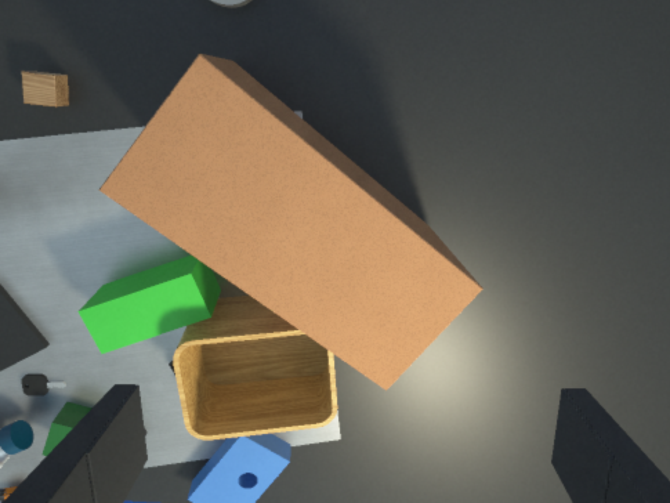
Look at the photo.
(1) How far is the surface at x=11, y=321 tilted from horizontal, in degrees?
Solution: 1
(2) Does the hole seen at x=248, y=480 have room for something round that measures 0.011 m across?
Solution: yes
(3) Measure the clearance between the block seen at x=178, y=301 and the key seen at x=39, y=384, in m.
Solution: 0.093
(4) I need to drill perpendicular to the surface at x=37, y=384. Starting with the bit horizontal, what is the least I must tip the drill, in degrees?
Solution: 89
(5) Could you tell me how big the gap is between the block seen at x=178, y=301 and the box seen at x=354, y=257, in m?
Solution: 0.056
